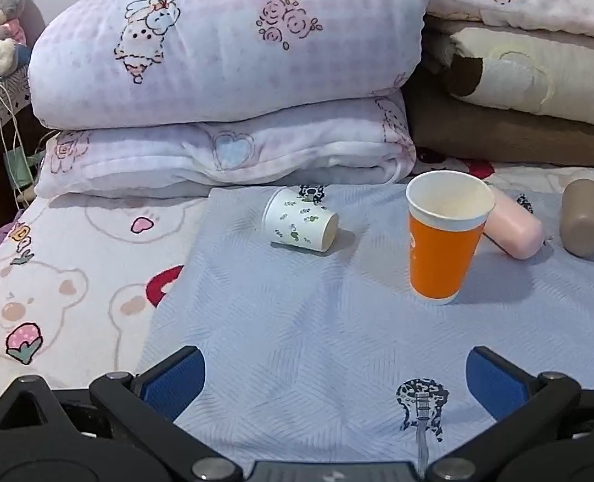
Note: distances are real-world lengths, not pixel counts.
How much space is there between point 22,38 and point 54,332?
3.512ft

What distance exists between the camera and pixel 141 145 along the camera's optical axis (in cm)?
59.0

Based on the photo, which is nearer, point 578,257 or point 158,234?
point 578,257

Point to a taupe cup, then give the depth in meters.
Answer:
(583, 216), 0.435 meters

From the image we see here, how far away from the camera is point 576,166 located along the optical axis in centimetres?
64.6

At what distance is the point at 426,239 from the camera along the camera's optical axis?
1.240 ft

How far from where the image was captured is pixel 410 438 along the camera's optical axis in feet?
1.055

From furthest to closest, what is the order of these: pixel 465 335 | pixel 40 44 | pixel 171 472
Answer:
pixel 40 44
pixel 465 335
pixel 171 472

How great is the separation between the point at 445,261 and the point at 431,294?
0.055m

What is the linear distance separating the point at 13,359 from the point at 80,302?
4.94 inches

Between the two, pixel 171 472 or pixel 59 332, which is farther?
pixel 59 332

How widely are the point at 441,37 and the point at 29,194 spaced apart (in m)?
1.224

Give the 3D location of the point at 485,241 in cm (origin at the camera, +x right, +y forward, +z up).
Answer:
(24.9, 50.3, 0.1)

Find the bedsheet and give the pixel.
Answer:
(24, 311)

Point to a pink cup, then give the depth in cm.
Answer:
(513, 229), 45.5 cm

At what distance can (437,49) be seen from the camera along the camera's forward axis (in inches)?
24.75

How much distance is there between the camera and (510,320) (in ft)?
1.331

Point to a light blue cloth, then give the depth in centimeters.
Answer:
(326,333), 41.9 centimeters

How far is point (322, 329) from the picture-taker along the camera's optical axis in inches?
16.70

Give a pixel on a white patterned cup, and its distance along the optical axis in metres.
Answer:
(300, 226), 0.489 metres

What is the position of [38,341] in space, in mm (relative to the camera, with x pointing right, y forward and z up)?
(-339, 443, -126)

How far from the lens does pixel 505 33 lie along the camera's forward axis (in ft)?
1.802

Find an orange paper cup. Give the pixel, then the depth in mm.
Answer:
(444, 240), 368 mm
